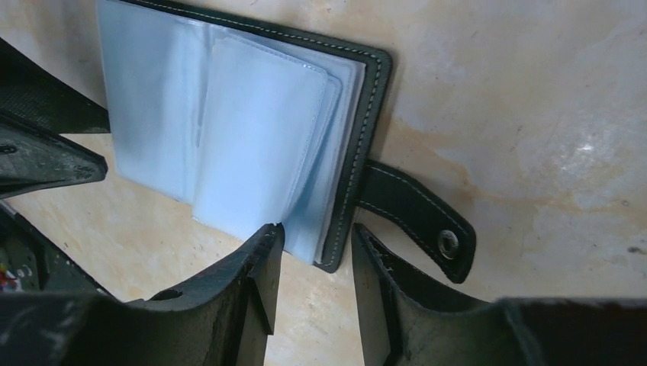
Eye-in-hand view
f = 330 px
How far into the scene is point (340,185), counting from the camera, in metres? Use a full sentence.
From the viewpoint of this photo, point (340,185) is 0.14 m away.

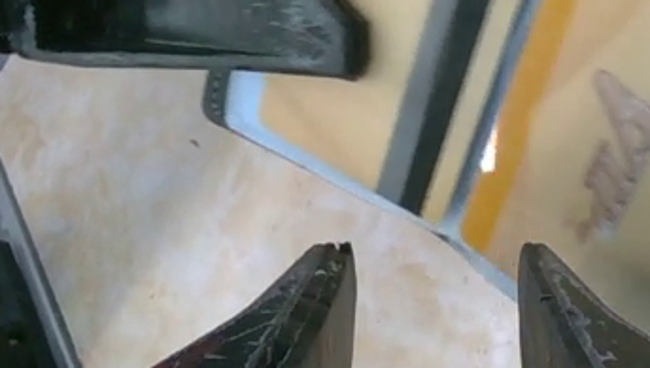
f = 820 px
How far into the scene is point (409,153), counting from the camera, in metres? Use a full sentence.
From the viewpoint of this photo, point (409,153) is 0.18 m away.

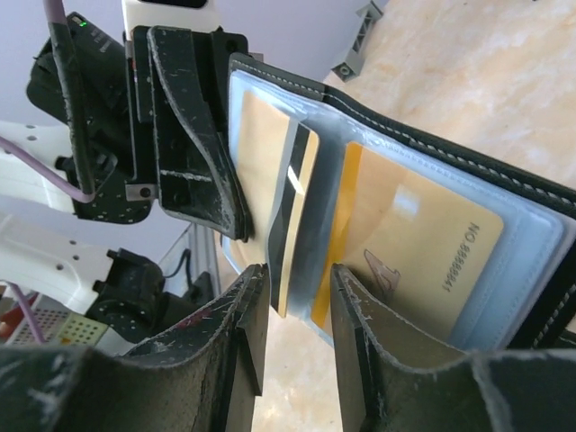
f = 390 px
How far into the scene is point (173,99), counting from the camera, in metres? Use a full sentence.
From the viewpoint of this photo, point (173,99) is 0.20 m away.

